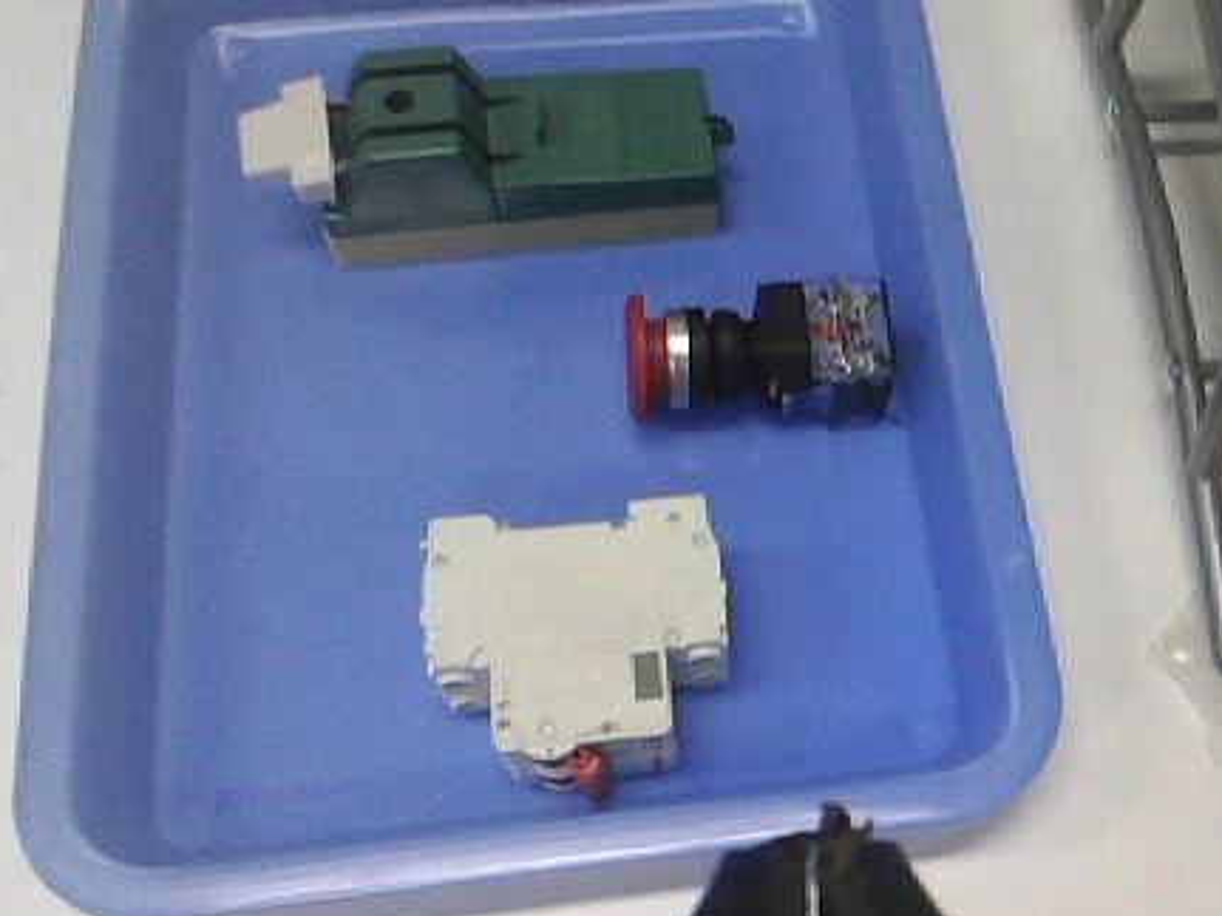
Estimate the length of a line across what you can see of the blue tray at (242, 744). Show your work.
True size ≈ 25.9 cm
Edge pixels: (43, 460), (1010, 460)
Size in the image = 1010 - 43 = 967 px
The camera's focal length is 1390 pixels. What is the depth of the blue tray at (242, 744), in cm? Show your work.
Depth = focal length · true size / size in the image = 1390 · 25.9 / 967 = 37.2 cm
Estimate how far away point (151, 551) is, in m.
0.384
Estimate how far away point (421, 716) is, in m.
0.379
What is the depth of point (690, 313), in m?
0.394
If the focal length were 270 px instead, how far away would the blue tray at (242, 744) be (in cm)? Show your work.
Depth = focal length · true size / size in the image = 270 · 25.9 / 967 = 7.2 cm
